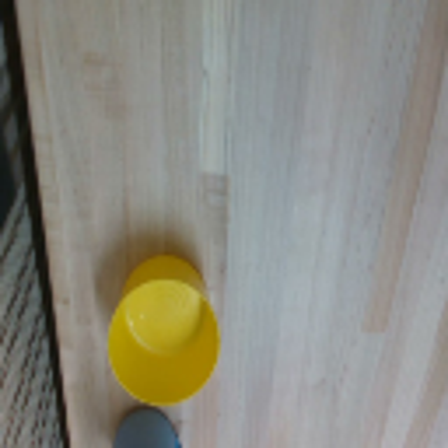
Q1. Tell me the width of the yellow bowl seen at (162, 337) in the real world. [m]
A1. Around 0.112 metres across.

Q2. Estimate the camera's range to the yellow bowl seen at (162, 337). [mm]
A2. 482 millimetres or so.

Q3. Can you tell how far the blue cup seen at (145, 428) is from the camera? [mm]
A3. Approximately 516 millimetres.

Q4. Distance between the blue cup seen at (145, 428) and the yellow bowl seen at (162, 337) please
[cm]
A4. Somewhere around 9.7 centimetres.

